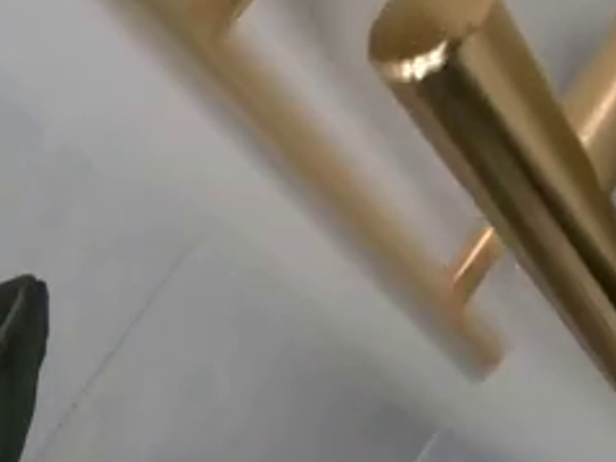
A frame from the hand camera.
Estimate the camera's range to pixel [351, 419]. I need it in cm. 76.8 centimetres.
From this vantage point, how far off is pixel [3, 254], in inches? 21.2 inches.
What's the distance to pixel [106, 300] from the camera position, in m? 0.588 metres.
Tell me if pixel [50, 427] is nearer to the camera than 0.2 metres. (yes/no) No.
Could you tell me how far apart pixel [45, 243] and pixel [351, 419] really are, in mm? 344 millimetres.
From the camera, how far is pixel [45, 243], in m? 0.550 metres.
